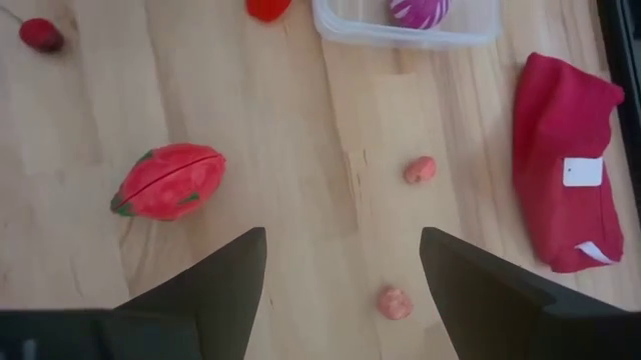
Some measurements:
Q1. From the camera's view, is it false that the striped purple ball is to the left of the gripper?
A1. yes

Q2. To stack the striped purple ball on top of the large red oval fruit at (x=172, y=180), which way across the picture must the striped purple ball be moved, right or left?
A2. left

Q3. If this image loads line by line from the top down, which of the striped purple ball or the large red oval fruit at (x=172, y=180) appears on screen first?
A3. the striped purple ball

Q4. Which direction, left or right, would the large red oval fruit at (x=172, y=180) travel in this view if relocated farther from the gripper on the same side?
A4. left

